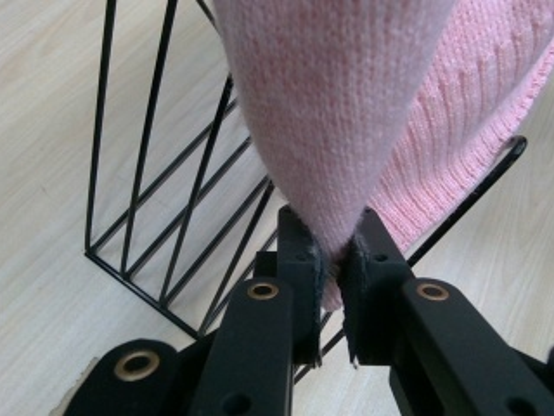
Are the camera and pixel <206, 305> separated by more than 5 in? Yes
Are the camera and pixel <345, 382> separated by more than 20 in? No
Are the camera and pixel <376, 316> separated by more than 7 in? No
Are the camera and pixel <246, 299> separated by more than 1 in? Yes
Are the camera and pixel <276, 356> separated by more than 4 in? No
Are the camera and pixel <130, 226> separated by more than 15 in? No
